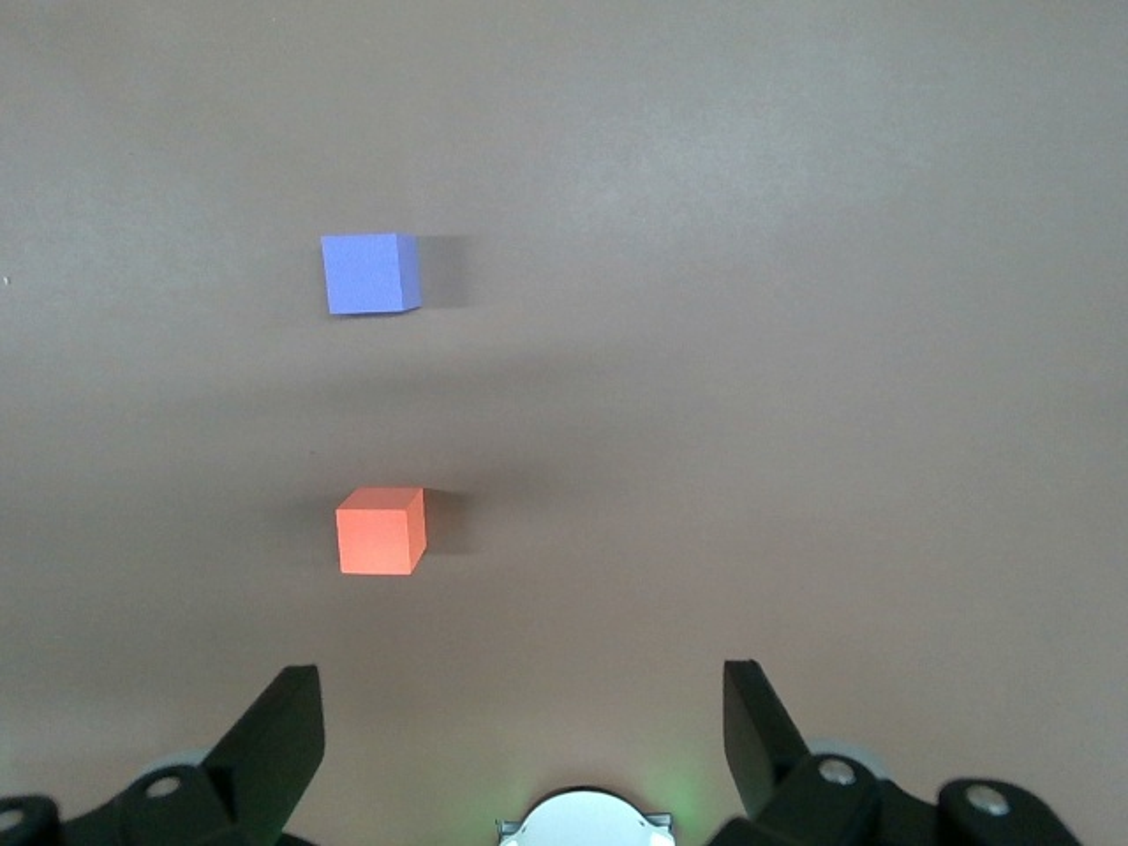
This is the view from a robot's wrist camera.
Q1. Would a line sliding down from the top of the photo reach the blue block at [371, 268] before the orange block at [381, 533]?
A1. Yes.

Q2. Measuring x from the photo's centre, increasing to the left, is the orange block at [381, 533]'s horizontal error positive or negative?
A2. Positive.

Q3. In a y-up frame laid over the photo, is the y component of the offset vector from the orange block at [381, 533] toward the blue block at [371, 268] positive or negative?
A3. Positive.

